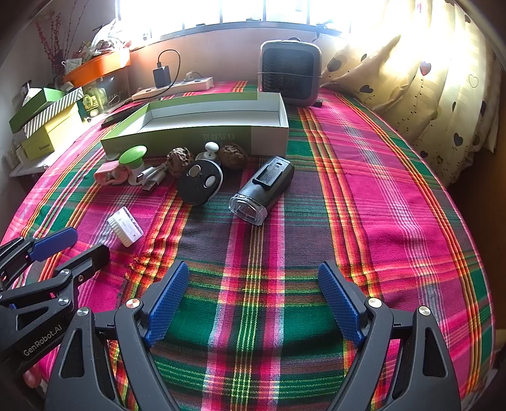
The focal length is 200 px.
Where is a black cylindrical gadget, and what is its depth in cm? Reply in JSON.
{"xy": [252, 204], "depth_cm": 13.3}
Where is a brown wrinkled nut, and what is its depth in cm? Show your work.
Location: (232, 157)
Edge pixels: (218, 156), (247, 156)
Span in the image = 247 - 218 = 29 px
Real span ≈ 2.7 cm
Depth = focal length × real span / span in the image = 200 × 2.7 / 29 = 18.6 cm
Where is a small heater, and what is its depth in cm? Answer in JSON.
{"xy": [290, 64], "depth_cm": 26.6}
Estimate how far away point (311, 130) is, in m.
0.255
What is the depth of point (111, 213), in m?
0.154
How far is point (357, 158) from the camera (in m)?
0.207
